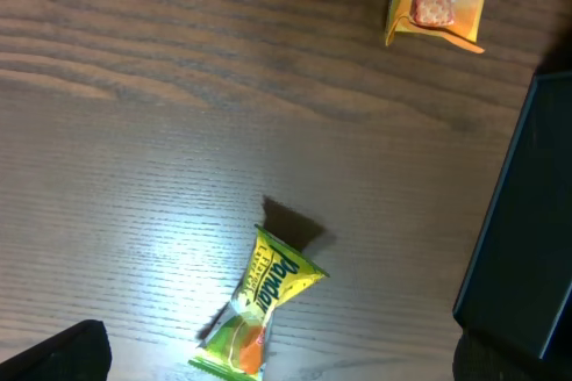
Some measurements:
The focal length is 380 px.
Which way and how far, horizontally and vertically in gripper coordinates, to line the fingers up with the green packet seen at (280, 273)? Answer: Move 0.1 cm to the right and 6.8 cm down.
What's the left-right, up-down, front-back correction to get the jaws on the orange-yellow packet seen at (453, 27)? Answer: 9.9 cm to the right, 7.2 cm up and 16.5 cm forward.
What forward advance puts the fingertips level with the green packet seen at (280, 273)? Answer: 12.5 cm along the approach axis.
